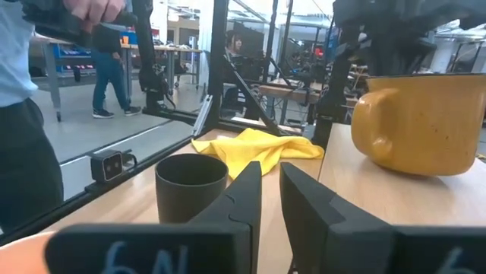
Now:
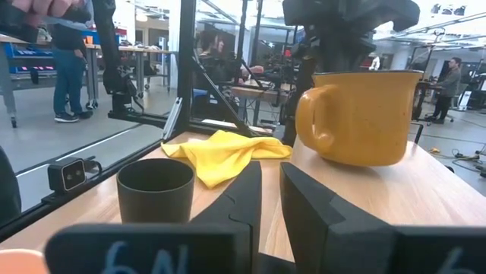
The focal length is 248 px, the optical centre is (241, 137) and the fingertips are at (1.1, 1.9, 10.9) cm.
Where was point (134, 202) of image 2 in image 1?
[171, 195]
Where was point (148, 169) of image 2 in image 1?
[185, 163]
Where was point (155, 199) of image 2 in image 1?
[190, 193]
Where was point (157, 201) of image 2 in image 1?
[192, 194]
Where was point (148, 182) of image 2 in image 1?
[185, 175]
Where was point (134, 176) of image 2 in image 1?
[171, 170]
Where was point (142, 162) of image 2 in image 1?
[175, 157]
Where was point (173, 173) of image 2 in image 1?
[209, 168]
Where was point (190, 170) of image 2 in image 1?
[225, 166]
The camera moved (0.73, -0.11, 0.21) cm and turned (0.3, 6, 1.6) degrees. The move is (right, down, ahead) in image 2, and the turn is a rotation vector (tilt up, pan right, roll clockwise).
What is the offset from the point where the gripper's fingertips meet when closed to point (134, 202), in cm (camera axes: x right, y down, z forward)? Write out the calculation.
Match in image 1: (171, 195)
Lens distortion: small, but the shift is too small to rely on once the turn is undone
Depth ≈ 22.1 cm
Right of the camera = (x - centre x) × depth / focal length = (134 - 241) × 22.1 / 248 = -9.5 cm
Down from the camera = (y - centre y) × depth / focal length = (202 - 137) × 22.1 / 248 = 5.8 cm
Offset = (right, down, depth) - fingertips = (-9.5, 5.8, 22.1) - (1.1, 1.9, 10.9) = (-10.6, 3.9, 11.2) cm
Is that point where the fingertips would close? no
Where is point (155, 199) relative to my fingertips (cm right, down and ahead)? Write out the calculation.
Match in image 1: (190, 193)
Lens distortion: small
With the camera's turn undone = (190, 193) rotated by (-0.3, -6, -1.6) degrees = (164, 198)
Disparity in x = 164 - 155 = 9 px, too small to triangulate
Depth ≈ 22.0 cm
Right of the camera = (x - centre x) × depth / focal length = (155 - 241) × 22.0 / 248 = -7.6 cm
Down from the camera = (y - centre y) × depth / focal length = (199 - 137) × 22.0 / 248 = 5.5 cm
Offset = (right, down, depth) - fingertips = (-7.6, 5.5, 22.0) - (1.1, 1.9, 10.9) = (-8.7, 3.6, 11.1) cm
Is that point where the fingertips would close? no
